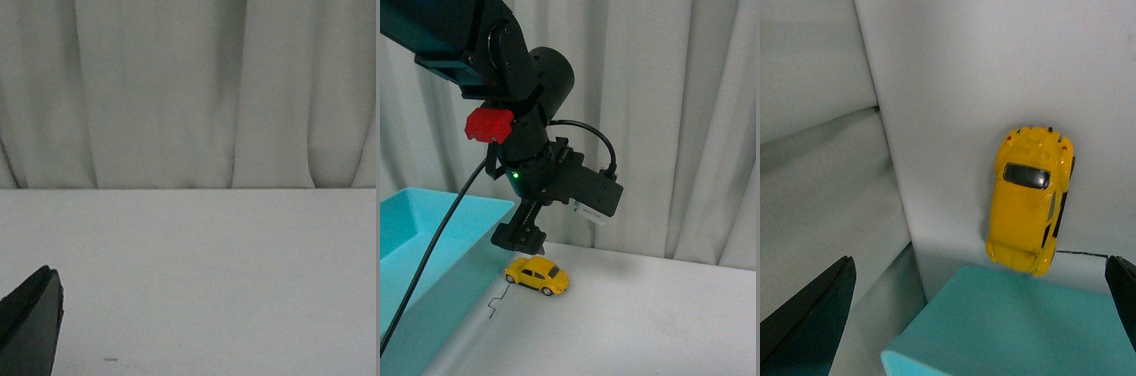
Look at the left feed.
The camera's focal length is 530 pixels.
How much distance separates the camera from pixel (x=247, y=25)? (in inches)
17
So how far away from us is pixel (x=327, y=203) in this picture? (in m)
0.55
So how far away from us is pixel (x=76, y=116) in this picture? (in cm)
52
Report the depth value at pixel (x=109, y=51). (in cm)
46
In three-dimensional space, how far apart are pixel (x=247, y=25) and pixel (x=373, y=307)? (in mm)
256
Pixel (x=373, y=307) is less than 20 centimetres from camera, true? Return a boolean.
False
